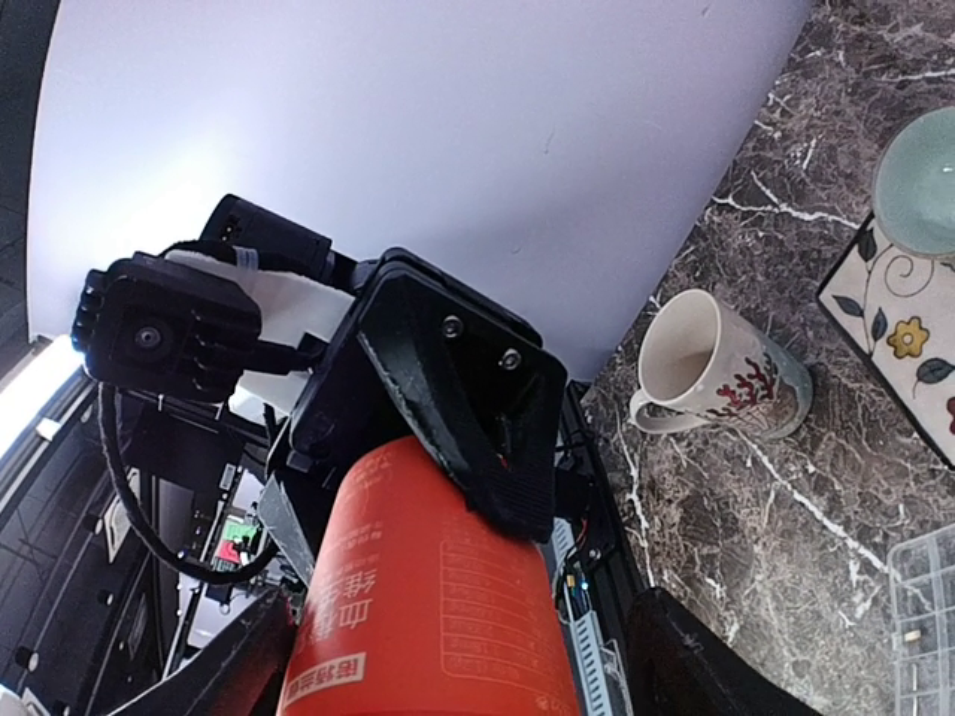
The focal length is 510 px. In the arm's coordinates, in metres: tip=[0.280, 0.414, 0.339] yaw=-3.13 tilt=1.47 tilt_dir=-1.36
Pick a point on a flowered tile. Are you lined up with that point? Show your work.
Flowered tile: at (890, 299)
Going straight down, the gripper lands at: (465, 618)
Error right in the picture ≈ 0.101 m
Error up in the picture ≈ 0.224 m
Picture right, in the arm's axes = (cos(yaw), sin(yaw)) = (cos(-3.13), sin(-3.13)) = (-1.000, -0.012)
Picture up, in the arm's axes = (-sin(yaw), cos(yaw)) = (0.012, -1.000)
Move = error right × picture right + error up × picture up = 0.101 × (-1.000, -0.012) + 0.224 × (0.012, -1.000) = (-0.098, -0.225) m
New position = tip + move = (0.280, 0.414) + (-0.098, -0.225) = (0.182, 0.189) m
Distance to move = √((-0.098)² + (-0.225)²) = 0.245 m
Lined up (within 0.02 m)? 0.245 ≥ 0.02, so no
